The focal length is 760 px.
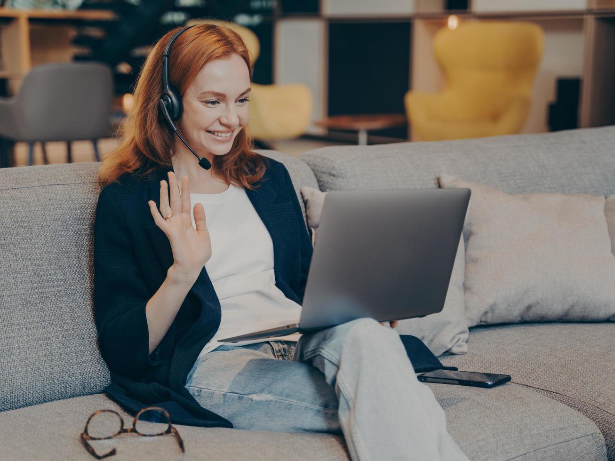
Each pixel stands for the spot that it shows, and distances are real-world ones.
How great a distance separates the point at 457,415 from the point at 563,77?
4.13m

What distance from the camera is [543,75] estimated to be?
213 inches

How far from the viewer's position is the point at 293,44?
7.64m

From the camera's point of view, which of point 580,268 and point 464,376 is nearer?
point 464,376

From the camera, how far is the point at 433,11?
6.10 meters

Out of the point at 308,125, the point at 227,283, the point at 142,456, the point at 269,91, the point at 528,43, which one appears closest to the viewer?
the point at 142,456

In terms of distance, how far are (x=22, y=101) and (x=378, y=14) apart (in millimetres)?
3371

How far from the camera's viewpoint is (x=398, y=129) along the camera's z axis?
679 centimetres

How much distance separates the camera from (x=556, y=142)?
2.38 meters

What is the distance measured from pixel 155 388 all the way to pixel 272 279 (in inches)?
14.0

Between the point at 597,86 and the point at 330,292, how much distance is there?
12.9 ft

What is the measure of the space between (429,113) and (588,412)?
3937mm

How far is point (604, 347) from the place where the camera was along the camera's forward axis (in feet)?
5.92

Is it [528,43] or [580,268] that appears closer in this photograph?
[580,268]

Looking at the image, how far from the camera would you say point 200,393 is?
1.42m

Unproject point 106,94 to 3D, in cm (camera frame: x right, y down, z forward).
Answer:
(-123, -83, 466)

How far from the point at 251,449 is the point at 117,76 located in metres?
6.21

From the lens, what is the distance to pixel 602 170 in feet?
7.76

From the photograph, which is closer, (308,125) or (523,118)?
(523,118)

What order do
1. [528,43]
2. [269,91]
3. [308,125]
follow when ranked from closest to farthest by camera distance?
[528,43] < [269,91] < [308,125]

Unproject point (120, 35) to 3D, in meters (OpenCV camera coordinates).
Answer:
(-1.73, -1.81, 7.07)

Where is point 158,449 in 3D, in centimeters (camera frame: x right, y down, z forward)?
(-24, 36, 125)

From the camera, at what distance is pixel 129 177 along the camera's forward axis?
158 cm
